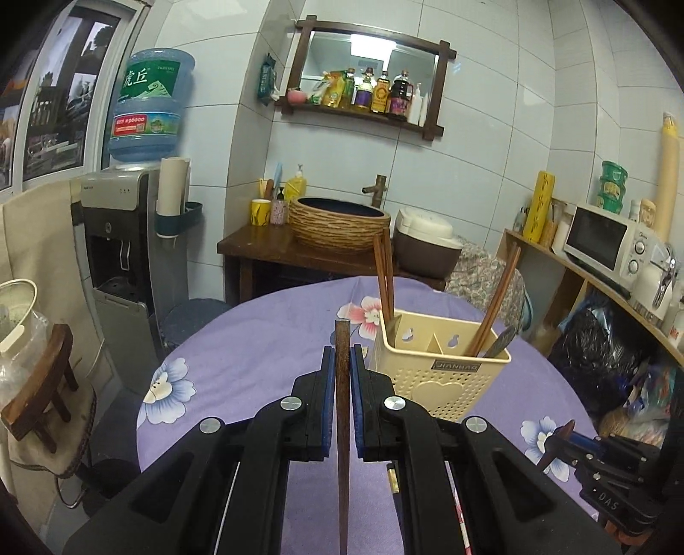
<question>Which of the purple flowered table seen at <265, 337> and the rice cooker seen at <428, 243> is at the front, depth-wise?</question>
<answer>The purple flowered table.</answer>
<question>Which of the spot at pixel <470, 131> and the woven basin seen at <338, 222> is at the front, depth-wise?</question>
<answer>The woven basin seen at <338, 222>.</answer>
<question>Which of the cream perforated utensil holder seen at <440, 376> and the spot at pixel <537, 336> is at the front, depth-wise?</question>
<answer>The cream perforated utensil holder seen at <440, 376>.</answer>
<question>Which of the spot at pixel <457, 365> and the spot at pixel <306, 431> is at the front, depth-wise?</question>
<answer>The spot at pixel <306, 431>.</answer>
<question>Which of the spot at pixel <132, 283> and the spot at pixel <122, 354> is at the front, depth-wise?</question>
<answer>The spot at pixel <132, 283>.</answer>
